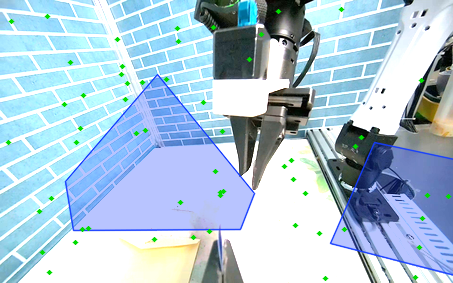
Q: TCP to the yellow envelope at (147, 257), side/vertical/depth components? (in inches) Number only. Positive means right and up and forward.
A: [-6.3, -10.3, 6.4]
